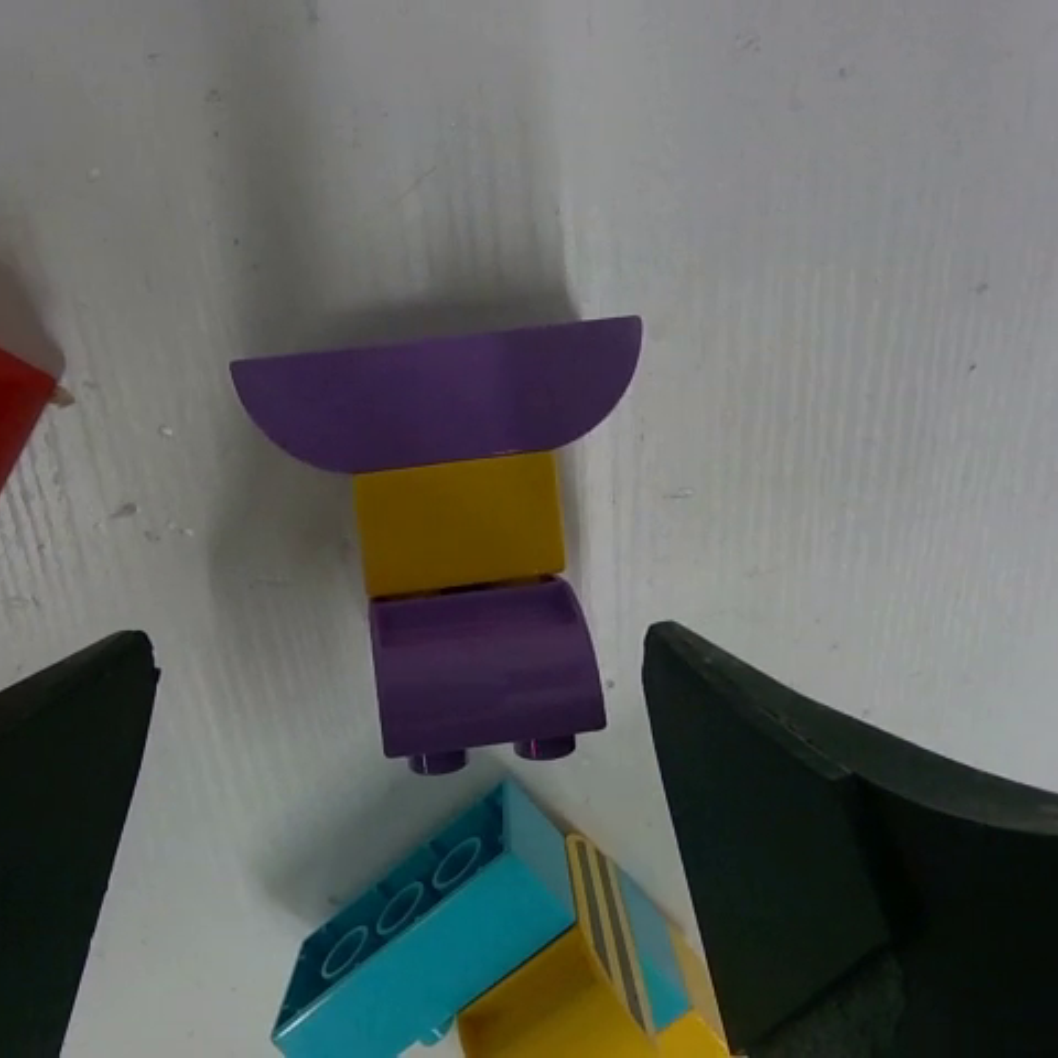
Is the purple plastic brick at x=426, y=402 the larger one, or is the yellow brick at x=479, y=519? The purple plastic brick
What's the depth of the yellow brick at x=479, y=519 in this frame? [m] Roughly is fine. 0.13 metres
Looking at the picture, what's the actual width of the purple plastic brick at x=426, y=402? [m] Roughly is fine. 0.02 metres
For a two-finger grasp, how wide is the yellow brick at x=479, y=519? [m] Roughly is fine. 0.02 metres
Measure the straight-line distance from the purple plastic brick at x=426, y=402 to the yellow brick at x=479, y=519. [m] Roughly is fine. 0.02 metres
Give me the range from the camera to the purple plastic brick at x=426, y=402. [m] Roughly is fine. 0.13 metres
